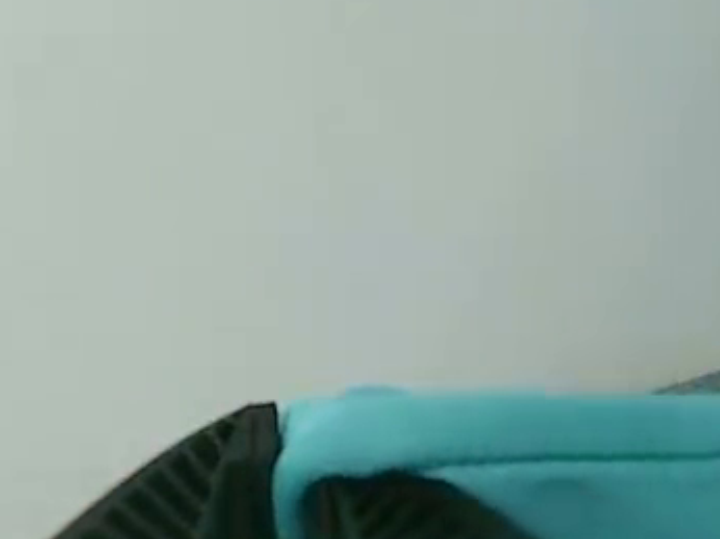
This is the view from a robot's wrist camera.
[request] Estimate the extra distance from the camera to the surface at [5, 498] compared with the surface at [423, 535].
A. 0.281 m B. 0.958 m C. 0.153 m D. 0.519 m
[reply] D
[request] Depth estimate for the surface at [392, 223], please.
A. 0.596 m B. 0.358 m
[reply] A
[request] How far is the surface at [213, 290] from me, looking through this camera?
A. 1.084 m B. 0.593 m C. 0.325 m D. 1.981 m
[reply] B
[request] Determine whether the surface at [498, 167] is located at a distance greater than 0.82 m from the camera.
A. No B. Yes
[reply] A
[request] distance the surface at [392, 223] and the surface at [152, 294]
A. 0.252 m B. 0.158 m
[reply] B
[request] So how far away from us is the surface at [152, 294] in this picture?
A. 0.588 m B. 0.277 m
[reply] A
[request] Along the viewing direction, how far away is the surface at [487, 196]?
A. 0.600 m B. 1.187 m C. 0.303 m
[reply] A
